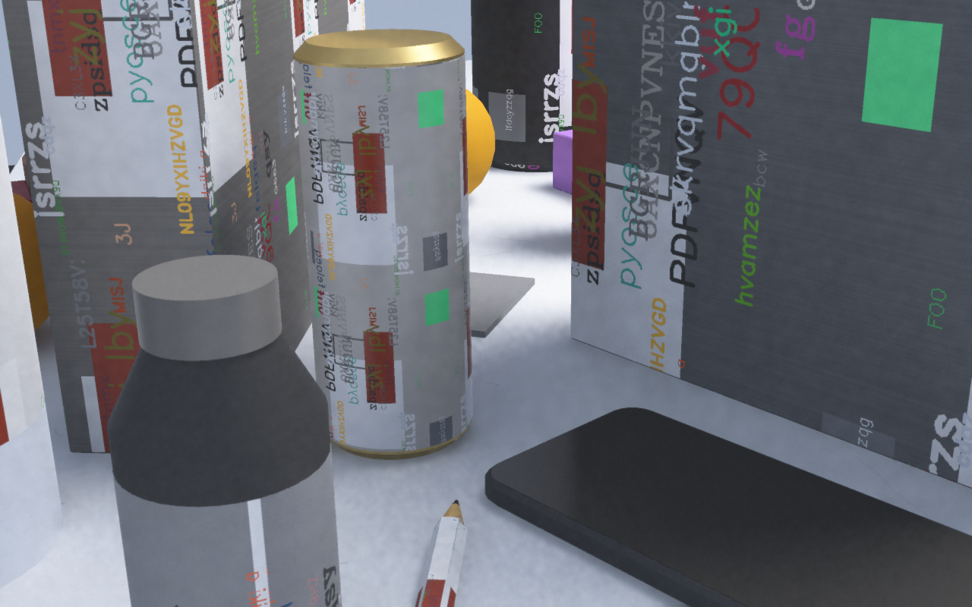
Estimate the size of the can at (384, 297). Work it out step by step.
True size ≈ 13.8 cm
Edges: (378, 29), (388, 459)
Apparent size = √((388 - 378)² + (459 - 29)²) = 430 px
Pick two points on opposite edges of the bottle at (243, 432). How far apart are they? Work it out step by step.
True size ≈ 4.6 cm
Edges: (108, 442), (329, 427)
Apparent size = √((329 - 108)² + (442 - 427)²) = 222 px
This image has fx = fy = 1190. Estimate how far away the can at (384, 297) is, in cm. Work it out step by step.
Distance = focal length × true size / apparent size = 1190 × 13.8 / 430 = 38.2 cm
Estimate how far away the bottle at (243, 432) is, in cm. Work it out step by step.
Distance = focal length × true size / apparent size = 1190 × 4.6 / 222 = 24.7 cm
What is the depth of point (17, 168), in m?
0.792
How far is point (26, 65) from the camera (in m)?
0.355
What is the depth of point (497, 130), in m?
0.755
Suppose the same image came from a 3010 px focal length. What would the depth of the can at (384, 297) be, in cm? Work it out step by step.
Distance = focal length × true size / apparent size = 3010 × 13.8 / 430 = 96.6 cm
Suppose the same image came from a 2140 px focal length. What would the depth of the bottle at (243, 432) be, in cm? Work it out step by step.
Distance = focal length × true size / apparent size = 2140 × 4.6 / 222 = 44.3 cm
